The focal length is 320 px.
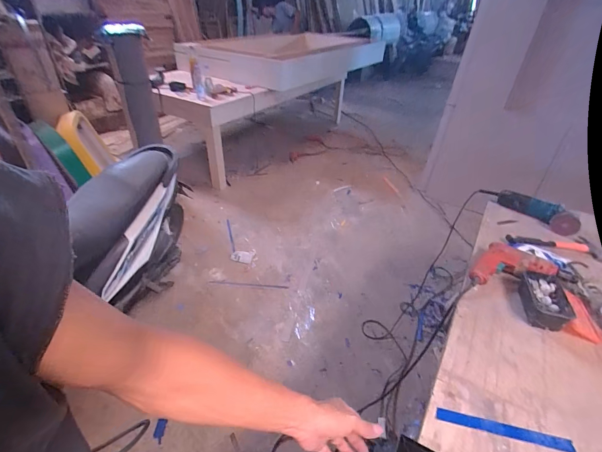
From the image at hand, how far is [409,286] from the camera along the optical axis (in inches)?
70.74

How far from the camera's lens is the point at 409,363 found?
1.469 m

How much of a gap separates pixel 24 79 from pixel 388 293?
8.815ft

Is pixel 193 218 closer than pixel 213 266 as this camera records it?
No

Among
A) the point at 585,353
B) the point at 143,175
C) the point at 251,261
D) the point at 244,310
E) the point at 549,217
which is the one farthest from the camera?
the point at 251,261

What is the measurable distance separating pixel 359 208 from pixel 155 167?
147.9cm

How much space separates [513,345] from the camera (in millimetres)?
693

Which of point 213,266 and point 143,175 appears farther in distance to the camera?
point 213,266

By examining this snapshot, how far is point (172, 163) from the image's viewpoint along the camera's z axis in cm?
160.7

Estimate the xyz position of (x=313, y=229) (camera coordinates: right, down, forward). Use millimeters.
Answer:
(82, 27, 2206)

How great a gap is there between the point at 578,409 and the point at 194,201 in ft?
7.514

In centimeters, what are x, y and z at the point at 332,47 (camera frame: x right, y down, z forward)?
(24.4, -139.8, 249.9)

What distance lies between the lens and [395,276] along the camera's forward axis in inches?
73.83

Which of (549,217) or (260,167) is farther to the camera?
(260,167)

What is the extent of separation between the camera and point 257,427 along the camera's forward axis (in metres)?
0.411

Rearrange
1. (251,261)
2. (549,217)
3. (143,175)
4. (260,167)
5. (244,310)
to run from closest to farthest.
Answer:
(549,217)
(143,175)
(244,310)
(251,261)
(260,167)

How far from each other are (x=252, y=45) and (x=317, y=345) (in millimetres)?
2172

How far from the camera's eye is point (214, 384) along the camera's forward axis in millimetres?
376

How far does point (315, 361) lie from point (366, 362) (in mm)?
236

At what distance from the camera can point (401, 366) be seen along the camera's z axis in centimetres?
145.7

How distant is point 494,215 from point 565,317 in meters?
0.489

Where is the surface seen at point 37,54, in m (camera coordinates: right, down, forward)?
(-1.655, -1.075, 1.970)

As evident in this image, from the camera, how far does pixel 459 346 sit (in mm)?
689
